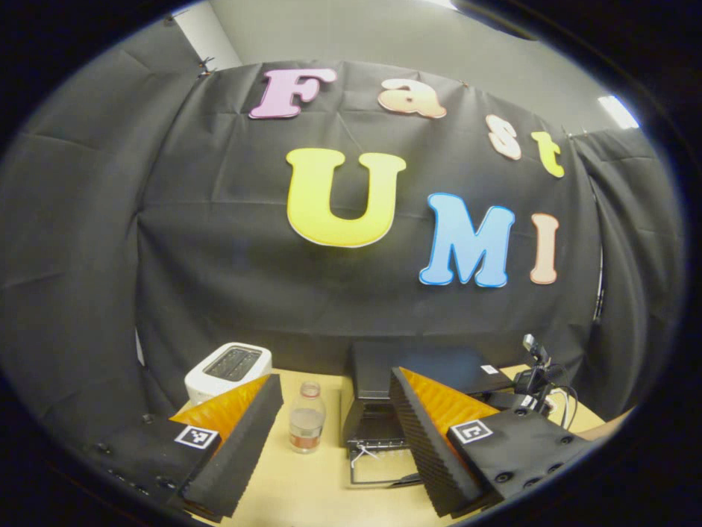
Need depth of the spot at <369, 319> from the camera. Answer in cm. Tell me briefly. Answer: The spot at <369, 319> sits about 68.7 centimeters away.
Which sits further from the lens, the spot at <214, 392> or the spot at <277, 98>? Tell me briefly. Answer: The spot at <277, 98> is further away.
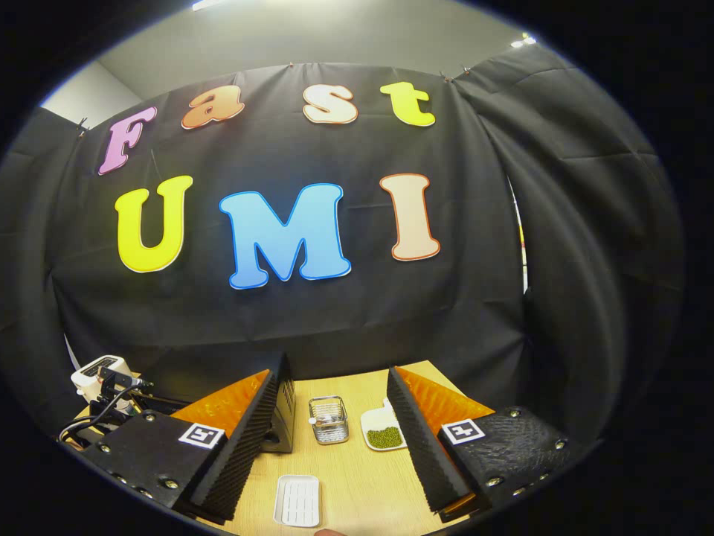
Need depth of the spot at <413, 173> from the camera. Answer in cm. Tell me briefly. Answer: The spot at <413, 173> sits about 69.8 centimeters away.
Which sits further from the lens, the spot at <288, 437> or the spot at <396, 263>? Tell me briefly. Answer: The spot at <396, 263> is further away.
